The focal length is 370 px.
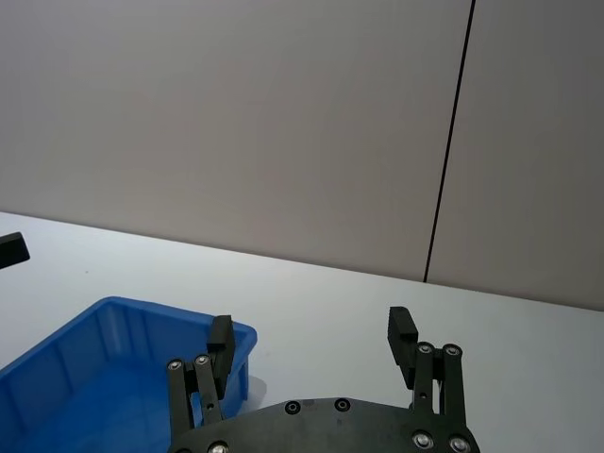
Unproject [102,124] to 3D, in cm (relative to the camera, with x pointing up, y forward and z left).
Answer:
(17.1, 61.1, 32.8)

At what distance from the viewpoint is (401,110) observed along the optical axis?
0.49 metres

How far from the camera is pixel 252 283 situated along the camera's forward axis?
551mm

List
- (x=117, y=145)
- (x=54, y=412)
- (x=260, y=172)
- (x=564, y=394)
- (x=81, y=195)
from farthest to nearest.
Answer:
(x=81, y=195), (x=117, y=145), (x=260, y=172), (x=564, y=394), (x=54, y=412)

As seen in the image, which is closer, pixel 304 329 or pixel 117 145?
pixel 304 329

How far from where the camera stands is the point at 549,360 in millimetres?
420

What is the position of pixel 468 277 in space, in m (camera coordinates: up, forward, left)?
(-0.076, 0.552, -0.250)

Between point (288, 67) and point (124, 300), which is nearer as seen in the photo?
point (124, 300)

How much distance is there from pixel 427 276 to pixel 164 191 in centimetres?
45.3

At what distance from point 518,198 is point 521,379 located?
227 mm

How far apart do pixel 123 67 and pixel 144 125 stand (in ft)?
0.29

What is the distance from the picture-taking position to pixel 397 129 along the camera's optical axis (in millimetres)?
497

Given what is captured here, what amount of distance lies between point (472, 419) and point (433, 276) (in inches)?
9.57

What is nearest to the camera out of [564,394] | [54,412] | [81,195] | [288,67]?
[54,412]

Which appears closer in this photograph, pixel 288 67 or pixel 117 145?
pixel 288 67

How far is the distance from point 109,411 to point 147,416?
0.04m

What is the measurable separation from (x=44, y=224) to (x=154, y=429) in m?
0.55

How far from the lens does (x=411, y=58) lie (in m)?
0.46

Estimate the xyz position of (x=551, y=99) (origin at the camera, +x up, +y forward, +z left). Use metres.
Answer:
(0.150, 0.432, -0.295)

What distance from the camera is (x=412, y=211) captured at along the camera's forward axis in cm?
53.5

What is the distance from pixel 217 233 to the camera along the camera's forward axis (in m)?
0.64

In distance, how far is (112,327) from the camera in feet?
1.29

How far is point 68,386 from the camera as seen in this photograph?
345 millimetres
